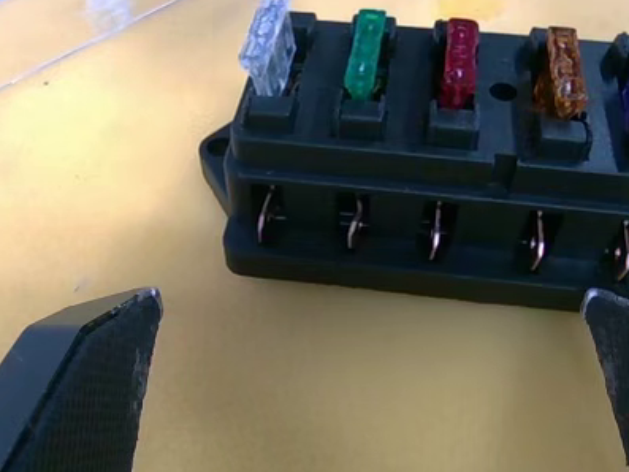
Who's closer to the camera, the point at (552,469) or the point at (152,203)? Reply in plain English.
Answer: the point at (552,469)
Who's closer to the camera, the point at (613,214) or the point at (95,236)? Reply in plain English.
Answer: the point at (613,214)
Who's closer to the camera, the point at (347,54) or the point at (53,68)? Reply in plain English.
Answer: the point at (347,54)
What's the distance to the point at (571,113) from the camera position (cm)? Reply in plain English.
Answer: About 10.6 centimetres.
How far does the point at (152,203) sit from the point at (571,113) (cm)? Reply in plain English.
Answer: About 8.4 centimetres, straight-line.
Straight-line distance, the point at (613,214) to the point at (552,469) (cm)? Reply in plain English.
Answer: roughly 4.4 centimetres
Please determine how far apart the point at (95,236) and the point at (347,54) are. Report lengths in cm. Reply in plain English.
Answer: ~6.3 centimetres
